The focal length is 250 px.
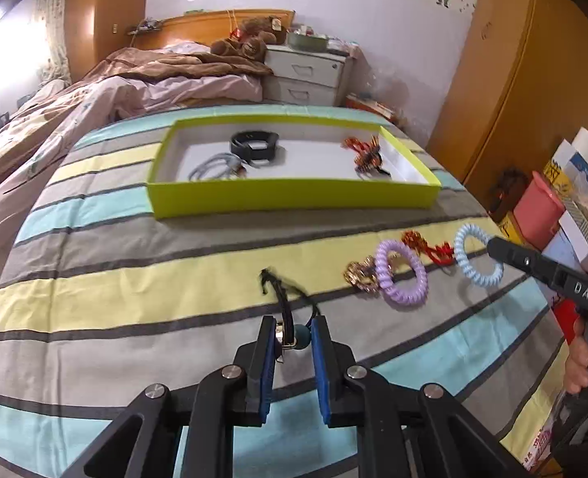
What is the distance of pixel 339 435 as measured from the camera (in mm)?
100

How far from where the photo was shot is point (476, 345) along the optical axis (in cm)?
14.2

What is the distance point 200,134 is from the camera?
0.279 m

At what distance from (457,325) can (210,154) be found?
0.293 m

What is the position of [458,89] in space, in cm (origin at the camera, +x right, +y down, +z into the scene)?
(88.9, -83.9, 97.9)

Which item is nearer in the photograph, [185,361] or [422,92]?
[185,361]

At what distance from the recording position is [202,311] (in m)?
0.140

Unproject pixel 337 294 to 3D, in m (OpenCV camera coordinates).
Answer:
(0.029, 0.037, 0.163)

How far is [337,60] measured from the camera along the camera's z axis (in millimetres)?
948

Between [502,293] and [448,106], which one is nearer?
[502,293]

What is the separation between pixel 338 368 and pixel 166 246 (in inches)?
5.84

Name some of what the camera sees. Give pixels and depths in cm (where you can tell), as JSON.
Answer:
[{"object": "red ornament", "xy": [426, 246], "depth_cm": 20.5}, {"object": "lime green tray", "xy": [294, 201], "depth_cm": 20.7}, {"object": "black cord bracelet", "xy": [286, 299]}, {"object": "purple spiral hair tie", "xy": [401, 279]}, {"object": "silver bracelet", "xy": [216, 168]}, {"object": "pink box", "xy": [538, 213]}]

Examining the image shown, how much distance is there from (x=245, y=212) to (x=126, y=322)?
0.124 metres

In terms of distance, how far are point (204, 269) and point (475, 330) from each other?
0.688ft

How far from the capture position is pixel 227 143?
0.287 m

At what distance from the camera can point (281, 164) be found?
0.261m

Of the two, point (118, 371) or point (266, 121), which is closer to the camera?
point (118, 371)

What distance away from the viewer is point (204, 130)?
278mm
